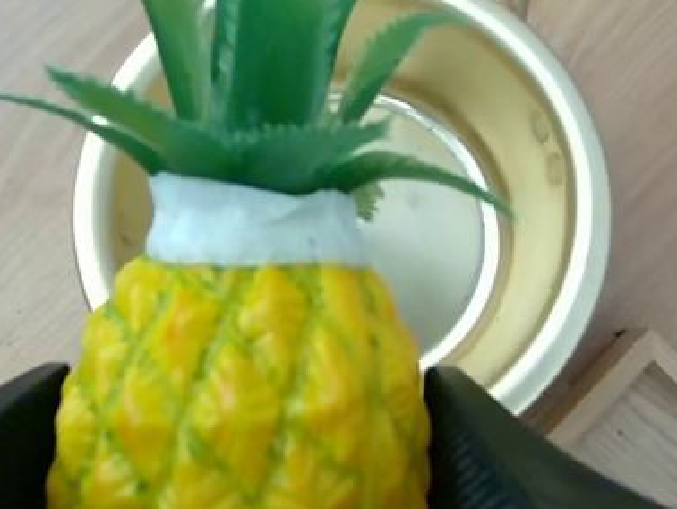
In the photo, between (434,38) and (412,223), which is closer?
(434,38)

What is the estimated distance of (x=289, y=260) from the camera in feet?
0.32

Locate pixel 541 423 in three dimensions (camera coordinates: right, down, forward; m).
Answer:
(0.074, 0.062, 0.260)

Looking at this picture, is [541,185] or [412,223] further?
[412,223]

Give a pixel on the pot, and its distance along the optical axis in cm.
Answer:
(541, 183), 21.7 cm

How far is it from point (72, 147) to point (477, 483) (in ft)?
0.82

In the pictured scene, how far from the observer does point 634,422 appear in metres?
0.26

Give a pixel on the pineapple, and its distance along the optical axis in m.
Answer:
[242,434], 0.086 m

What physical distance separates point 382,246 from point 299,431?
7.53 inches

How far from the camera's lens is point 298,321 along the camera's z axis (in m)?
0.09

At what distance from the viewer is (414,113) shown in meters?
0.28

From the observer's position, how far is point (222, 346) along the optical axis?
9.0 cm

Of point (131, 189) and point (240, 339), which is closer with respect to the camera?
point (240, 339)

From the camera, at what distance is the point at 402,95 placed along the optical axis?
27.8 cm

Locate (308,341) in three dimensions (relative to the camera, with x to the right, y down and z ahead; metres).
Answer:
(-0.004, 0.011, 0.093)

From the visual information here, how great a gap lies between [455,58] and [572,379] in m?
0.13

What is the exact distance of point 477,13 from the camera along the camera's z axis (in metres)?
0.22

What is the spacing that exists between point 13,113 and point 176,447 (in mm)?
256

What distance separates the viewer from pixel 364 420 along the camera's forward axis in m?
0.09
